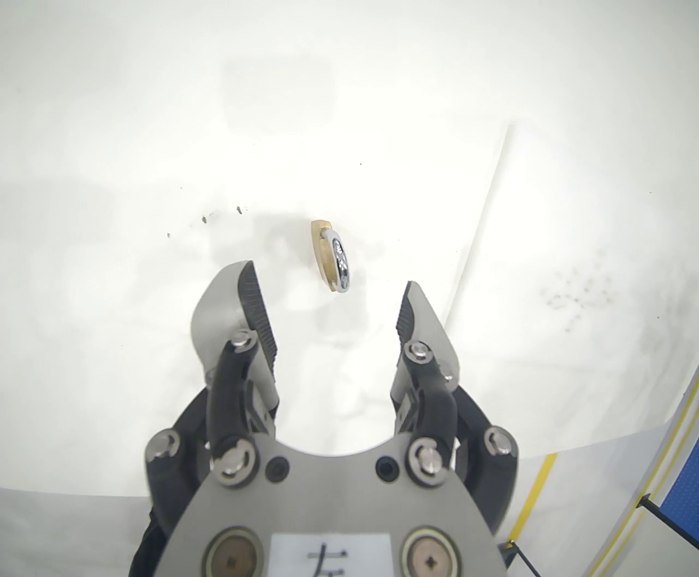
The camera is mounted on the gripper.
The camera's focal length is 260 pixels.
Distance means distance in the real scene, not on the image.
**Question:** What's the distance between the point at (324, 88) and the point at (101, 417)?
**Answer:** 29.9 cm

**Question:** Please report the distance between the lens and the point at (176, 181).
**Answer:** 16.6 cm

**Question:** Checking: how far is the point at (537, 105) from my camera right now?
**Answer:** 20.2 cm

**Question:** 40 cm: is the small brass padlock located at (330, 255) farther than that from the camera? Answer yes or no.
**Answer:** No

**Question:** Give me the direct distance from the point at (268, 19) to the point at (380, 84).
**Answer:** 8.1 cm

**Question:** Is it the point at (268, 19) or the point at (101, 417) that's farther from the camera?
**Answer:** The point at (101, 417)

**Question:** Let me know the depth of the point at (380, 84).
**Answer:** 17.6 cm

